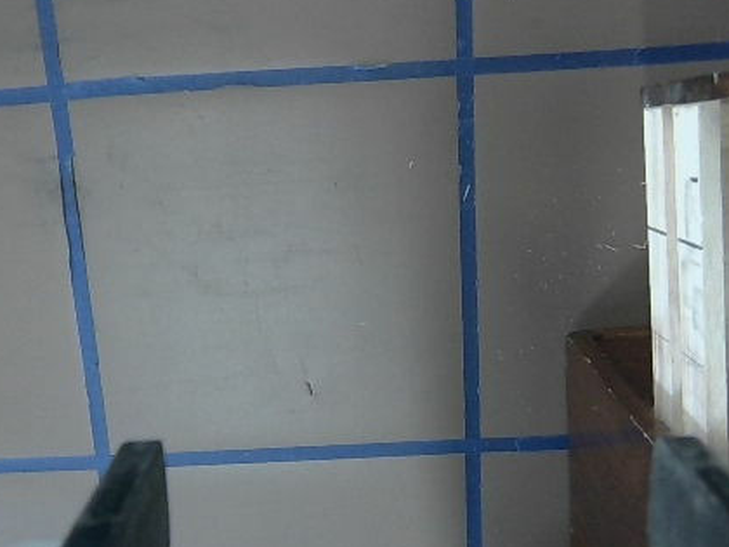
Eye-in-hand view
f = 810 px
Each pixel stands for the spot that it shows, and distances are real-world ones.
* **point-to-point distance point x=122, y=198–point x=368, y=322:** 0.167 meters
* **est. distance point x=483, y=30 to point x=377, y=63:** 0.063 meters
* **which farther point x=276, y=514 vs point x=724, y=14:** point x=276, y=514
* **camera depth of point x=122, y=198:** 0.484 meters
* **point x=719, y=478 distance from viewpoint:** 0.125 meters
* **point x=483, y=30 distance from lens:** 0.461 meters
